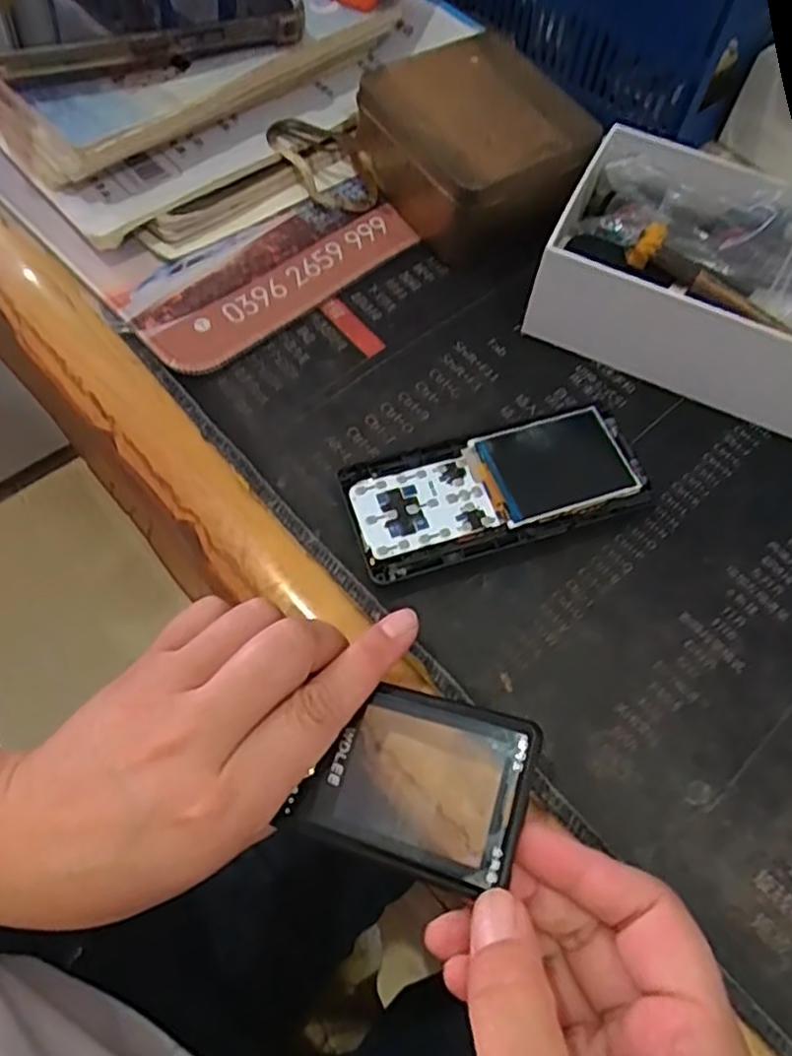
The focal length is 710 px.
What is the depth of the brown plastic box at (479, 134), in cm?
37.1
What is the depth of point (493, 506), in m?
0.290
